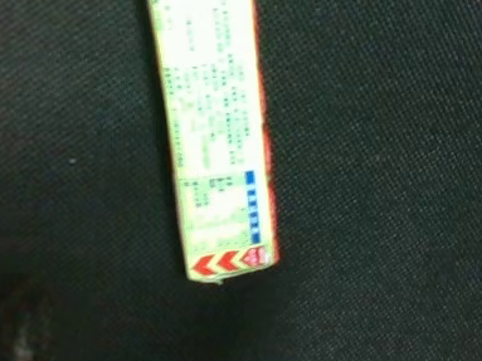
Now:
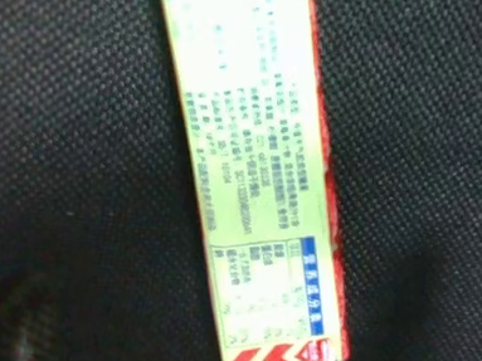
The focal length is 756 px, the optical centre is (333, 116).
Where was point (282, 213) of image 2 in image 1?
[231, 153]
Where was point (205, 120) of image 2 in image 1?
[178, 87]
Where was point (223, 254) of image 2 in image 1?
[189, 185]
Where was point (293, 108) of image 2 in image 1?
[240, 78]
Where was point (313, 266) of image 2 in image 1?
[253, 192]
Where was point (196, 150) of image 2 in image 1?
[171, 109]
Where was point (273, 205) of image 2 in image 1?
[226, 148]
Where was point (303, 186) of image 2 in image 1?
[247, 134]
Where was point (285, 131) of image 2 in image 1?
[234, 94]
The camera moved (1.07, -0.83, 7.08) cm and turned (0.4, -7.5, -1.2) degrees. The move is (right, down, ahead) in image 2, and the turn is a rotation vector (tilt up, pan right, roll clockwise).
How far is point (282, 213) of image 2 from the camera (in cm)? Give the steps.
Match in image 1: (231, 153)
Lens distortion: small
Without the rotation = (231, 153) rotated by (-0.4, 7.5, 1.2) degrees = (330, 157)
Disparity in y = 157 - 213 = -56 px
Pixels from centre = 157 - 116 = 41 px
Depth = (focal length × move down - pixels from centre × move ahead) / disparity = (756 × (-0.83) - 41 × 7.08) / (-56) = (-627.48 - 290.28) / (-56) = -917.76 / (-56) = 16.4 cm
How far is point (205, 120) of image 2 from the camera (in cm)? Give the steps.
Match in image 1: (178, 87)
Lens distortion: small
Without the rotation = (178, 87) rotated by (-0.4, 7.5, 1.2) degrees = (280, 91)
Disparity in x = 280 - 205 = 75 px
Pixels from centre = 280 - 333 = -53 px
Depth = (focal length × move right - pixels from centre × move ahead) / disparity = (756 × 1.07 - (-53) × 7.08) / 75 = (808.92 - (-375.24)) / 75 = 1184.16 / 75 = 15.8 cm
